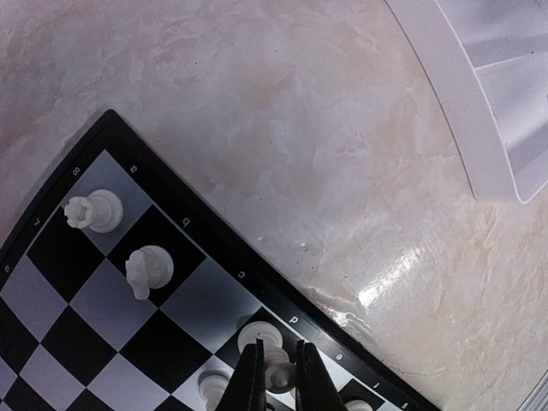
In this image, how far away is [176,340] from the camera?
0.390ft

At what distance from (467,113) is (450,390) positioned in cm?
18.9

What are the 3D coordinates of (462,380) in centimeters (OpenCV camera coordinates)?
(13.8, 12.8, 16.7)

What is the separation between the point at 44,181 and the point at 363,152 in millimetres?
167

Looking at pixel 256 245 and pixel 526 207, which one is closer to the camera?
pixel 256 245

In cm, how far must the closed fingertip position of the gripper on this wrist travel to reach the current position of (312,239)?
6.5

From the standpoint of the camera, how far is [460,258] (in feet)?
0.54

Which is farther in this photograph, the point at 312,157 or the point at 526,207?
the point at 526,207

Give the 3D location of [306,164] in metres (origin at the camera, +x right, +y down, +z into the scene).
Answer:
(0.016, -0.020, 0.146)

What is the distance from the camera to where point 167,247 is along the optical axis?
11.9cm

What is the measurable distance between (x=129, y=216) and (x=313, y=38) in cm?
13.0

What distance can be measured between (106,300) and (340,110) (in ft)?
0.47

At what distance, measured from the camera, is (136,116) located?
0.433 ft

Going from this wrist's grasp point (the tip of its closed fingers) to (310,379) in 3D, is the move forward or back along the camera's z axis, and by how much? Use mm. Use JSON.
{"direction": "back", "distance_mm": 25}

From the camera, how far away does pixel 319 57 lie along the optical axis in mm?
148

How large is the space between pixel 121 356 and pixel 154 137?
10.4 centimetres

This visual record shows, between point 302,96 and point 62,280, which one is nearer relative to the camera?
point 62,280

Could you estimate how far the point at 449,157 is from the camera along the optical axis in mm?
162

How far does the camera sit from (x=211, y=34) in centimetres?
13.8

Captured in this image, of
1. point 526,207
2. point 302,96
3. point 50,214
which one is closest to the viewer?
point 50,214

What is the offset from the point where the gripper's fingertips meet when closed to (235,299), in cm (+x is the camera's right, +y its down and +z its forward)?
(-1.8, -1.1, 2.9)

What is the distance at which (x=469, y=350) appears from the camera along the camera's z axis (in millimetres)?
167

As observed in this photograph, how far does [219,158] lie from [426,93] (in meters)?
0.13

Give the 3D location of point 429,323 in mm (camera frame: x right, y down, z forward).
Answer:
(95, 72, 160)

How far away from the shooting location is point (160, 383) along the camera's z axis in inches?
4.60

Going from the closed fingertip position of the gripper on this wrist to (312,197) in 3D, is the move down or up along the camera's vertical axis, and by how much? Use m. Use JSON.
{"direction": "up", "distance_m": 0.055}

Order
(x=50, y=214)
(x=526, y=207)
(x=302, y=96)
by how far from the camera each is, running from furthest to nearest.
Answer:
(x=526, y=207) > (x=302, y=96) > (x=50, y=214)
